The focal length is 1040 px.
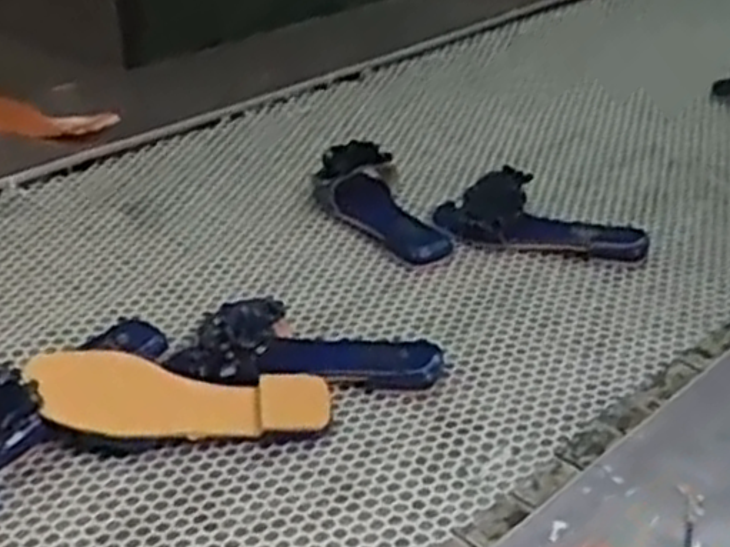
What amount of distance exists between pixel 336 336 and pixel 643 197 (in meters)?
0.449

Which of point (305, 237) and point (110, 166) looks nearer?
point (305, 237)

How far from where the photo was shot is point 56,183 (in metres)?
1.364

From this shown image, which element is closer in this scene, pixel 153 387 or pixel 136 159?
pixel 153 387

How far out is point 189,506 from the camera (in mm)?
850

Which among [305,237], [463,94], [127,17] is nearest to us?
[305,237]

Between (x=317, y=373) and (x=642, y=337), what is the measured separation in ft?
1.098

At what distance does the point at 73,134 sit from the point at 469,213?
1.859ft

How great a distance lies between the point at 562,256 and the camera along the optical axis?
3.916 ft

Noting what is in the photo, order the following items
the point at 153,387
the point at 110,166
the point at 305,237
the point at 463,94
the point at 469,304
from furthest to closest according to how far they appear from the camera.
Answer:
the point at 463,94 → the point at 110,166 → the point at 305,237 → the point at 469,304 → the point at 153,387

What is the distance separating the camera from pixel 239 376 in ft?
3.107

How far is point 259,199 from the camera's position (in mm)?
1340

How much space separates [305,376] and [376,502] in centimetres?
15.4

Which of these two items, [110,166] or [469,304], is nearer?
[469,304]

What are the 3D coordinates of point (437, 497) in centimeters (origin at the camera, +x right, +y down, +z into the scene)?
(6.0, 18.4, 84.5)

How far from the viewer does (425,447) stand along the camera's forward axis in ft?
2.973

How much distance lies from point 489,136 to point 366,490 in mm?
701

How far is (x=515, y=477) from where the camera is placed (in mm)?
868

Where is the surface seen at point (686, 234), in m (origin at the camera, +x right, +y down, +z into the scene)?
(0.380, -0.046, 1.213)

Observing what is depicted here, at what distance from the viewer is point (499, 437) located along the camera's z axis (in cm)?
91.0

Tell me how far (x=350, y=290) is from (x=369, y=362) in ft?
0.611

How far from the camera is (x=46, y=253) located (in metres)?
1.229

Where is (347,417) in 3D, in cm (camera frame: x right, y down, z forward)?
(-1.5, 13.1, 94.2)
